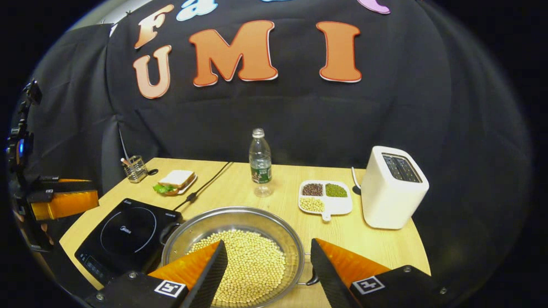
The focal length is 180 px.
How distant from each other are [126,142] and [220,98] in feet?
2.452

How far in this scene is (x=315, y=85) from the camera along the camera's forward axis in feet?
1.980

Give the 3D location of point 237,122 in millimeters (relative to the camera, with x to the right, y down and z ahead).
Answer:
(-151, -153, 733)

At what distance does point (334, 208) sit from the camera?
45.2 centimetres

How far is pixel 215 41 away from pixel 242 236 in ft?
2.515

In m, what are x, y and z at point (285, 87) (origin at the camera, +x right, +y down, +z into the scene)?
(0.045, -0.286, 0.626)

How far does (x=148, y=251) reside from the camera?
254 millimetres

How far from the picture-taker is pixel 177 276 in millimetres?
72

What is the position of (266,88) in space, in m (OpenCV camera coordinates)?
(-0.027, -0.287, 0.640)

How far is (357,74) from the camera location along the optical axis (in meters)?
0.544

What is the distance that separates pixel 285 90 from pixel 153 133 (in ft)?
2.382

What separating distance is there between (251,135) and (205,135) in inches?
8.77

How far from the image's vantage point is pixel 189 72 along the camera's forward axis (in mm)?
626

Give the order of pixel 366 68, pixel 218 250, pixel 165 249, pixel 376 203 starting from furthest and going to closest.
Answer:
pixel 366 68 → pixel 376 203 → pixel 165 249 → pixel 218 250

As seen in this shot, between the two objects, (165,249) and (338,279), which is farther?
(165,249)

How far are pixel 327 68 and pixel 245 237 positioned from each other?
65.6 cm

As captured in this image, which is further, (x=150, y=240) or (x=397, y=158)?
(x=397, y=158)

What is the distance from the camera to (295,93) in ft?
2.081

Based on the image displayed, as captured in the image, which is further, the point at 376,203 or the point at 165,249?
the point at 376,203

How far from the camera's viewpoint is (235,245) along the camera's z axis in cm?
34.5

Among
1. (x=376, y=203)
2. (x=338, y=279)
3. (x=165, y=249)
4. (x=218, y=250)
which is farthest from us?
(x=376, y=203)

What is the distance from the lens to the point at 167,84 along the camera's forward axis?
25.83 inches

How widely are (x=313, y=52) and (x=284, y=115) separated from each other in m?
0.307
